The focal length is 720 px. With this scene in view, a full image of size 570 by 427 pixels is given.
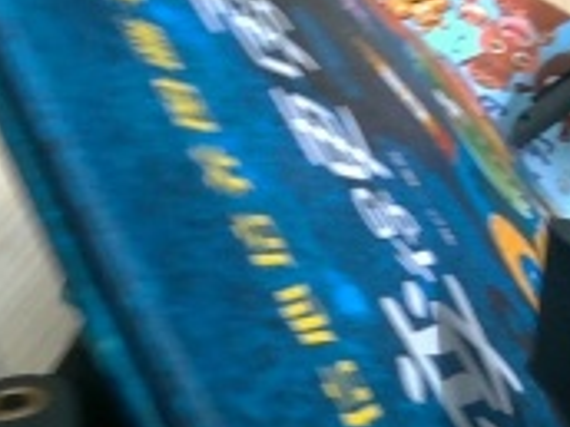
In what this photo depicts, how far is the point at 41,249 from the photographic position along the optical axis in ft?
1.012

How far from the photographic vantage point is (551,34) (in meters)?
0.372

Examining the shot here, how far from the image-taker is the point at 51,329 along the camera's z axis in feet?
0.968

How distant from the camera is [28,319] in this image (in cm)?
29.5

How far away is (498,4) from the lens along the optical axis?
0.374m

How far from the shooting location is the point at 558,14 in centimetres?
37.9

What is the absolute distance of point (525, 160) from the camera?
1.087 feet

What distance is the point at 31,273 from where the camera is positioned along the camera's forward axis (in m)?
0.304
